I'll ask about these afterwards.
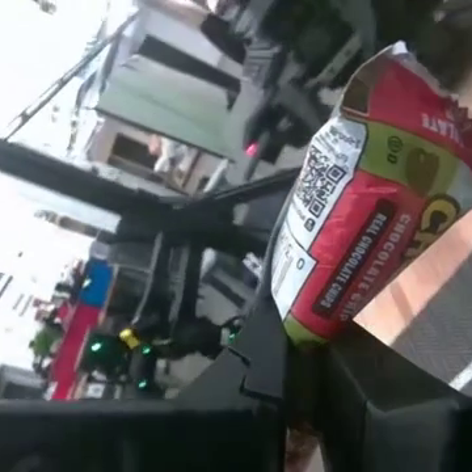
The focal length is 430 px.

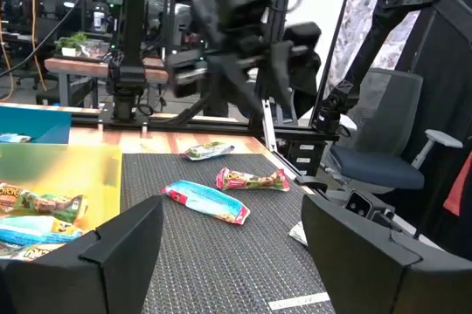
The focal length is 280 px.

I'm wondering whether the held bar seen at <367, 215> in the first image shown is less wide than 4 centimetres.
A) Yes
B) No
A
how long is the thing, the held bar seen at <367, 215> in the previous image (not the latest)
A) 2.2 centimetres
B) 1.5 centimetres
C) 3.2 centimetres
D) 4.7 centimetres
D
